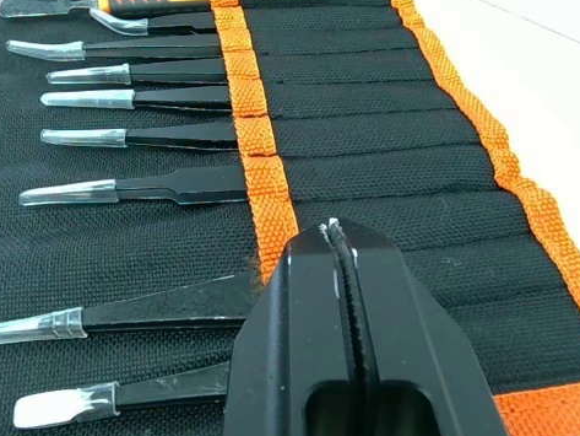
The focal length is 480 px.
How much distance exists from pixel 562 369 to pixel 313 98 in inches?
3.67

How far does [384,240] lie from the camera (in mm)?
88

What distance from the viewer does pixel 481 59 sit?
15.5cm

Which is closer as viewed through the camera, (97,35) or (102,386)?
(102,386)

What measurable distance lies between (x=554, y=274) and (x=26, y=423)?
0.384ft

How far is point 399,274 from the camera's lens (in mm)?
74

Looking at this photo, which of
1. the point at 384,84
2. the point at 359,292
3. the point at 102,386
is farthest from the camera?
the point at 384,84

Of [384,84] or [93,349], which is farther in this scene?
[384,84]

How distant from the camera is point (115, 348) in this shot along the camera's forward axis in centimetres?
9.9

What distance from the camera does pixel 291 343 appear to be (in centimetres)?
6.2

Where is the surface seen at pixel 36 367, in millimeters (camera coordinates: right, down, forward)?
(-51, 30, 96)

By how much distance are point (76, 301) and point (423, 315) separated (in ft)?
0.244

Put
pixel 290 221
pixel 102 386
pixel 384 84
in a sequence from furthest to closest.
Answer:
pixel 384 84, pixel 290 221, pixel 102 386

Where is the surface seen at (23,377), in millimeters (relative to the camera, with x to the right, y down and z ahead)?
(-53, 32, 95)

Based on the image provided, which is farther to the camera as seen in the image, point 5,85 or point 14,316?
point 5,85

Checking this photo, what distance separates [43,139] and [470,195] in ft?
0.382

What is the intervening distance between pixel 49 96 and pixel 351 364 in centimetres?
12.2

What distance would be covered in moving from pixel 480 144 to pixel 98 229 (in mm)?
105

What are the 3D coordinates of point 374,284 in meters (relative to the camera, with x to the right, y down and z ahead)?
(0.012, 0.010, 0.071)

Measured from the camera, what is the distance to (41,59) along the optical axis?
151mm

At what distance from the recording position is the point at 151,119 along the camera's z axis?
140 mm

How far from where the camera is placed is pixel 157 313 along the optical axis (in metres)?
0.101

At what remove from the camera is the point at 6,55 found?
15.1cm
